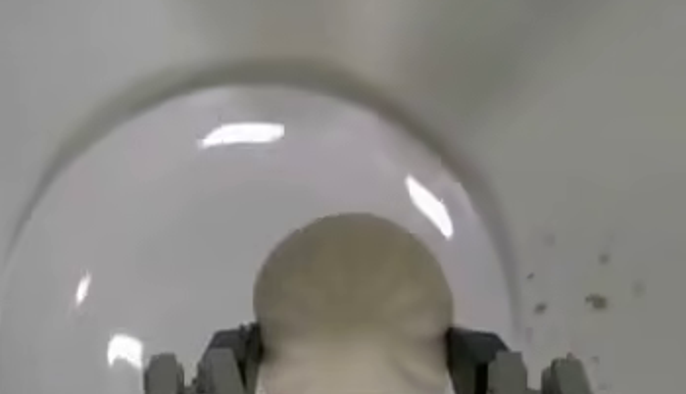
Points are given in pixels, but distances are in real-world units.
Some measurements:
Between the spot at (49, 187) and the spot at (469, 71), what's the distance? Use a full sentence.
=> Between the spot at (49, 187) and the spot at (469, 71), the distance is 27.5 centimetres.
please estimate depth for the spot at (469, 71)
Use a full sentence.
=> The camera is separated from the spot at (469, 71) by 43.4 centimetres.
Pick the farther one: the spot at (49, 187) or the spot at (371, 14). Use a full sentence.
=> Of the spot at (49, 187) and the spot at (371, 14), the camera is farther from the spot at (371, 14).
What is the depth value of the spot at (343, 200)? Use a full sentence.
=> In this image, the depth of the spot at (343, 200) is roughly 41.3 centimetres.
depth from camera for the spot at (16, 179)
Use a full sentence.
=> The distance from the camera to the spot at (16, 179) is 39.3 centimetres.
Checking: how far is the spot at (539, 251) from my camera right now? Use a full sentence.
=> The picture puts the spot at (539, 251) at a depth of 43.9 centimetres.
